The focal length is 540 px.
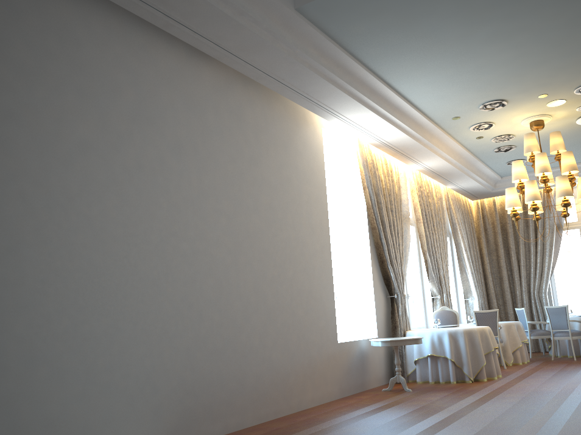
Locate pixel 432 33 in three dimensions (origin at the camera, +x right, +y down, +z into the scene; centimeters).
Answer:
(166, -216, 631)

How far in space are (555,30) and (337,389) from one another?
5.42m

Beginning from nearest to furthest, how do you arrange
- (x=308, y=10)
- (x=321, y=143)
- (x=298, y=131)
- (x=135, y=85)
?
(x=135, y=85)
(x=308, y=10)
(x=298, y=131)
(x=321, y=143)

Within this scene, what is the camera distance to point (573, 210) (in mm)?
19456

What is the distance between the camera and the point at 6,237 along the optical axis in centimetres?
400

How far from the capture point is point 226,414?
564 cm

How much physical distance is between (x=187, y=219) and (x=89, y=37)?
1.95 metres

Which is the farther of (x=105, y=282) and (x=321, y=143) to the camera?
(x=321, y=143)

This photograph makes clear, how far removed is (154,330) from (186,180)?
5.25 ft

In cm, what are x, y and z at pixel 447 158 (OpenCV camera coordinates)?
(313, -118, 1072)

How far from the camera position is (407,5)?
5716 mm

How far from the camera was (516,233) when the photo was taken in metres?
14.2

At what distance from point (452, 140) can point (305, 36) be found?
4.94 meters

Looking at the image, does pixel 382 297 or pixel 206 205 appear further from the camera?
pixel 382 297

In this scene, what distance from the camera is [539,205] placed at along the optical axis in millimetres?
9636

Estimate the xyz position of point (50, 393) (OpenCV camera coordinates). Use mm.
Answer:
(-1808, 1332, 4088)

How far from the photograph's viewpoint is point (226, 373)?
18.8 ft

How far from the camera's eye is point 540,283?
1345 centimetres

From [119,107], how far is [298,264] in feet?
10.6

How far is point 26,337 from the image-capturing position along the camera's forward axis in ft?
13.1

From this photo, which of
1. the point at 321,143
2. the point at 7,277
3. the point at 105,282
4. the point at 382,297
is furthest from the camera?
the point at 382,297

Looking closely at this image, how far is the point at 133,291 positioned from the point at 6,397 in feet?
4.44

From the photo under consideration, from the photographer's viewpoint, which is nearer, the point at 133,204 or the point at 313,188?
the point at 133,204
